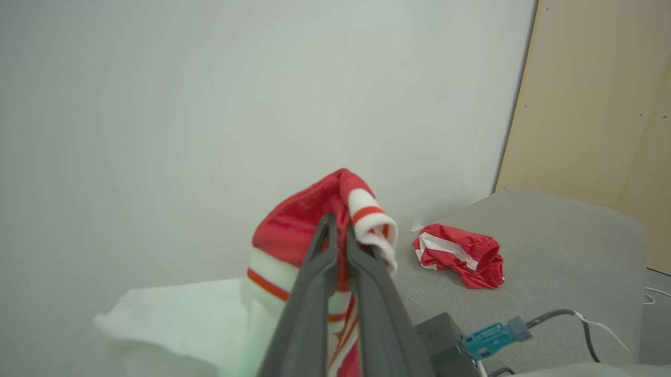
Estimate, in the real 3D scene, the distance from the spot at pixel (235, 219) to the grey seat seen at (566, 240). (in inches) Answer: 35.4
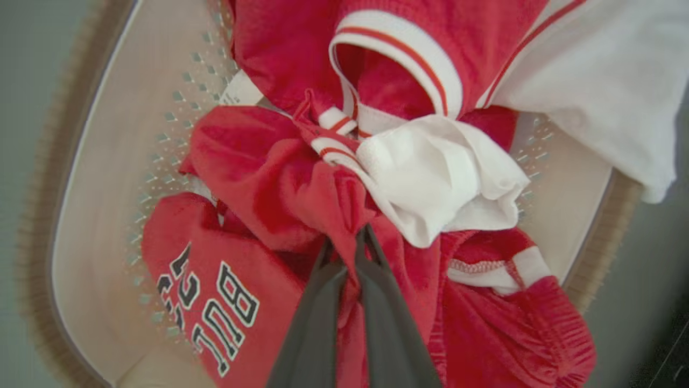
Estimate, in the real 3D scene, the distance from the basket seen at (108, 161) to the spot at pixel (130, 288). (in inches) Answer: 2.9
